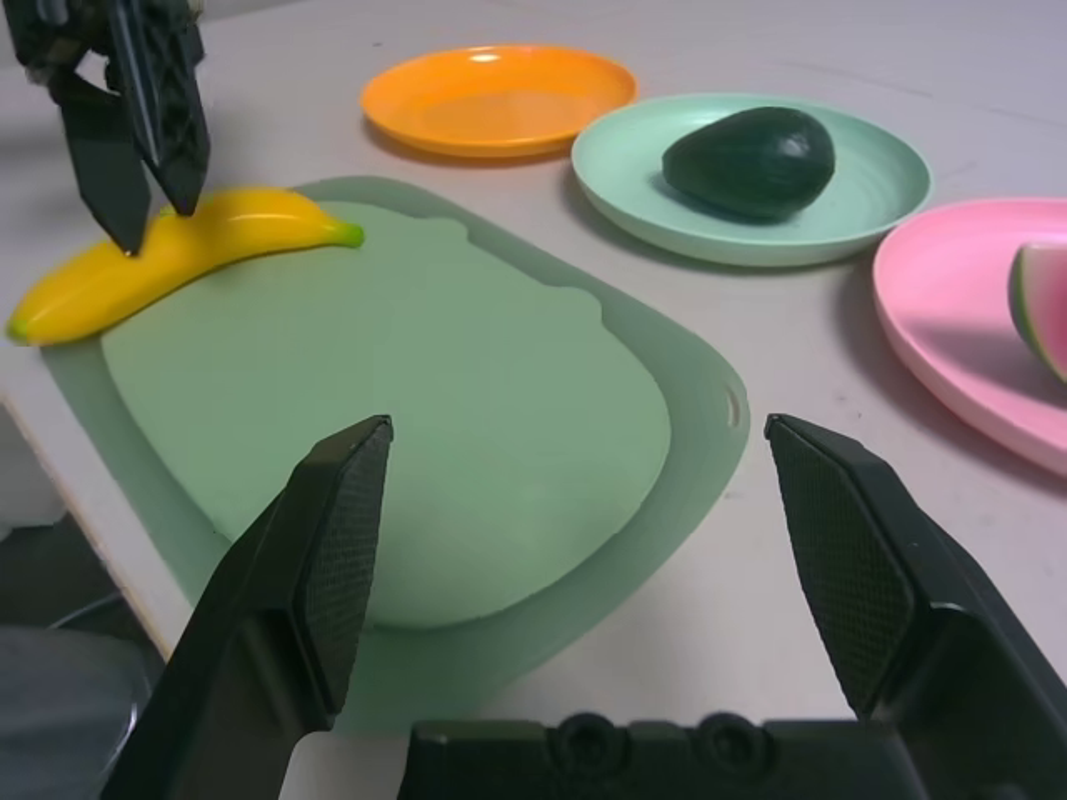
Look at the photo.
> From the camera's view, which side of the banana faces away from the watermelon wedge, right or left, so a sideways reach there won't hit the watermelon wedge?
Left.
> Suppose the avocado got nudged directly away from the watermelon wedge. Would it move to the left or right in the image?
Left.
